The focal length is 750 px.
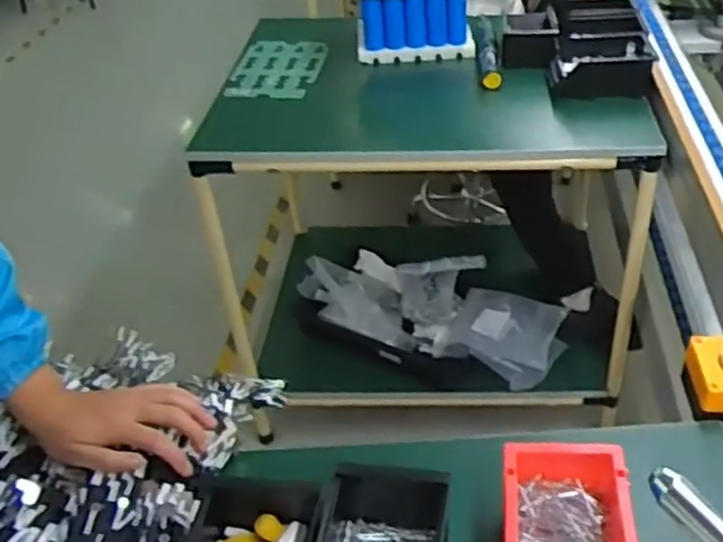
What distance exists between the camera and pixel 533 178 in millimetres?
1811

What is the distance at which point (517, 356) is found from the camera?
5.573 ft

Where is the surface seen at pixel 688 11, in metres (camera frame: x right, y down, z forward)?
(0.898, -0.710, 1.913)

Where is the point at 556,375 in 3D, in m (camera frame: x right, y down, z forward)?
(0.478, 0.248, 1.782)

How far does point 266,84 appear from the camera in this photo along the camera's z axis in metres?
1.525

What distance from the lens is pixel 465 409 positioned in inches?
71.62

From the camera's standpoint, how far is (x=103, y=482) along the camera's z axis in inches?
30.09

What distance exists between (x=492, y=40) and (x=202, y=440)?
3.587 feet

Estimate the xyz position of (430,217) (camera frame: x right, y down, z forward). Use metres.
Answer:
(0.236, -0.177, 2.398)

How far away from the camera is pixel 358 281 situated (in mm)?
1859

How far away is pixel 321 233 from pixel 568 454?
1.578 m

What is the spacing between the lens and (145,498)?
755 millimetres

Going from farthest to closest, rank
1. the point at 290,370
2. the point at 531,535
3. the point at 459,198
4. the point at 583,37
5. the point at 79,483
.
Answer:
the point at 459,198 > the point at 290,370 > the point at 583,37 > the point at 79,483 > the point at 531,535

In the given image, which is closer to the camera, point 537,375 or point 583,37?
point 583,37

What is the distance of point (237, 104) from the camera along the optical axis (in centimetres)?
150.8

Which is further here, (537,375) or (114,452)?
(537,375)

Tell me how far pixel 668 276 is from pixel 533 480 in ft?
3.386

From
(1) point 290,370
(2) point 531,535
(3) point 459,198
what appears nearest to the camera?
(2) point 531,535

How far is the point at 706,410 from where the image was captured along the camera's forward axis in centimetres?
77.3

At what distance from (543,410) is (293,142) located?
0.839 meters

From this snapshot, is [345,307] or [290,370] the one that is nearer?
[345,307]

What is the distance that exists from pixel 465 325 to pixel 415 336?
125mm

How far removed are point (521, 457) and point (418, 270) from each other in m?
1.034
